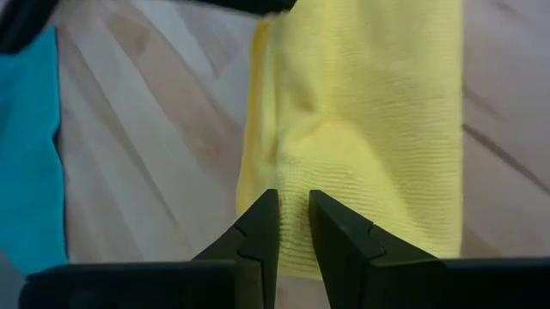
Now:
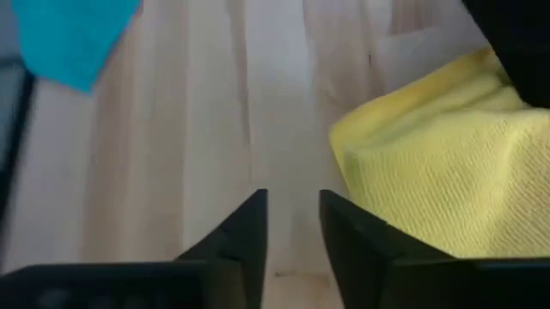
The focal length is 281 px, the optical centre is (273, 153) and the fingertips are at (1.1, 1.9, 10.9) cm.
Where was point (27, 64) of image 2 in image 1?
[14, 265]
